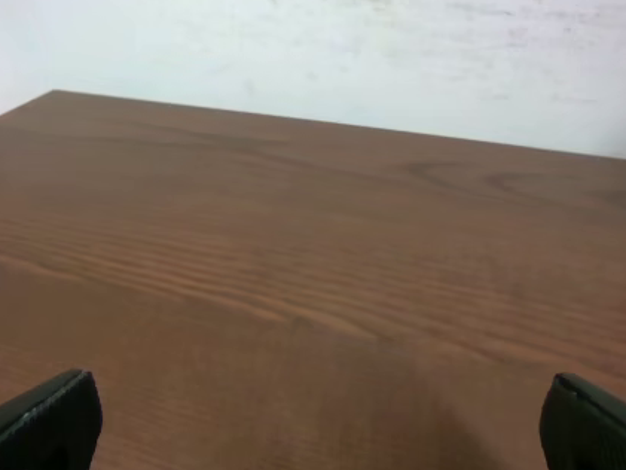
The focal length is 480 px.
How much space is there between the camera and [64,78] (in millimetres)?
754

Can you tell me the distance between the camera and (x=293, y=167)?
1.716ft

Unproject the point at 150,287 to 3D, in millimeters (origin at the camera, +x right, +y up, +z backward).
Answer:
(-121, -39, -363)

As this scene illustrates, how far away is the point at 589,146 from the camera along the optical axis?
0.586 meters

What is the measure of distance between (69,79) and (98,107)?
0.155 m

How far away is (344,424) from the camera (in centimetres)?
27.2

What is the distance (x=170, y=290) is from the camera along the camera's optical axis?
360 millimetres

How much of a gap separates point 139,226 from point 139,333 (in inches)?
5.16

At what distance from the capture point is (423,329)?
33.2cm

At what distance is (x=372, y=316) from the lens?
34.2 centimetres

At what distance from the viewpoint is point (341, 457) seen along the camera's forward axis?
25.6 centimetres

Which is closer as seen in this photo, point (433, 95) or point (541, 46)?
point (541, 46)

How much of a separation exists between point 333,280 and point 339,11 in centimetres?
37.9

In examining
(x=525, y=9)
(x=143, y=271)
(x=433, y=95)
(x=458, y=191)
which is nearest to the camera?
(x=143, y=271)

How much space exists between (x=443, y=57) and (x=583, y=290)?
33.9 centimetres

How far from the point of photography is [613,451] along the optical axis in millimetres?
73

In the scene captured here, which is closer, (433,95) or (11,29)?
(433,95)

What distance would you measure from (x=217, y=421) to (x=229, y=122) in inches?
16.93

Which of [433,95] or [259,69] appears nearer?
[433,95]

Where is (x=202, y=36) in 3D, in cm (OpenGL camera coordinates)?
(-15.0, 27.1, -65.4)

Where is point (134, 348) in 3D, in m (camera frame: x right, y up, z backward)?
(-0.116, -0.074, -0.314)

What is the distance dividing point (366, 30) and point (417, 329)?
41.0cm

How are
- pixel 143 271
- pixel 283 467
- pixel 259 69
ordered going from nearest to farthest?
pixel 283 467 → pixel 143 271 → pixel 259 69
